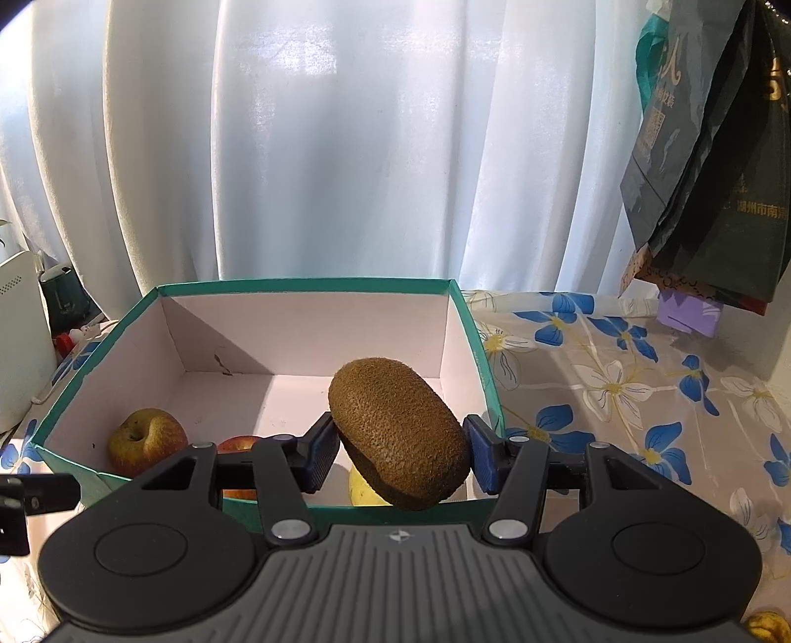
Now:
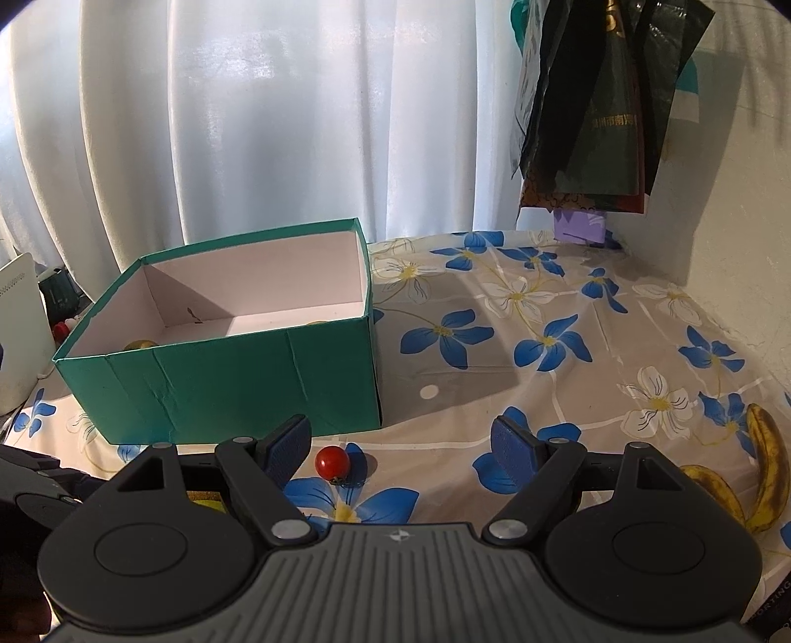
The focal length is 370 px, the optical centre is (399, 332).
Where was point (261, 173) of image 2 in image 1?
[320, 189]
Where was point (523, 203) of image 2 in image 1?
[635, 276]
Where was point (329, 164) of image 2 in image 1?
[405, 189]
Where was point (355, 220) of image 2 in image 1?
[451, 283]
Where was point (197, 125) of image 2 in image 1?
[244, 119]
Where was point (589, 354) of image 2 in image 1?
[689, 475]
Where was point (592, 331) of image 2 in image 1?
[693, 446]
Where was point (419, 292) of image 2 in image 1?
[507, 372]
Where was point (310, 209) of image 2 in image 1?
[373, 238]
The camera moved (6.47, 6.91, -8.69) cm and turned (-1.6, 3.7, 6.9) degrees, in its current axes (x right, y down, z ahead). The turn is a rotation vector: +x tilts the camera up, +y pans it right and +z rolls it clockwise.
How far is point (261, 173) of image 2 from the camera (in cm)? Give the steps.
In image 1: (320, 189)
Lens distortion: too large to triangulate
Estimated depth ≈ 50.1 cm
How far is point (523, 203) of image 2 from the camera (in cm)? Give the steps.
In image 1: (635, 276)
Lens distortion: too large to triangulate
Estimated depth ≈ 44.8 cm
